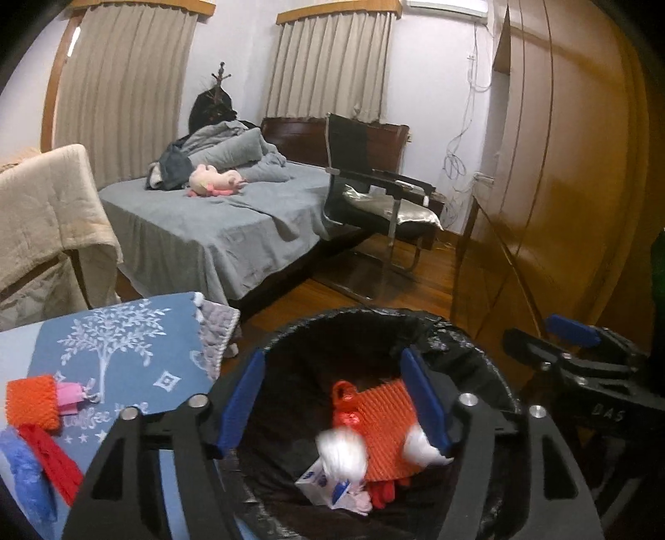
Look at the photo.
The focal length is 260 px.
Operator: I'd like the distance from the camera to the spot at [195, 222].
Robot: ~30.7 inches
Operator: The spot at [207, 120] or the spot at [314, 381]: which one is nearer the camera?
Robot: the spot at [314, 381]
Operator: Quick one: depth of the spot at [398, 406]?
Robot: ~12.5 inches
Operator: Camera-wise, the spot at [468, 109] or the spot at [355, 435], which is closer?
Robot: the spot at [355, 435]
Operator: Please give distance of the spot at [355, 435] from the spot at [207, 120].
Robot: ~122.2 inches
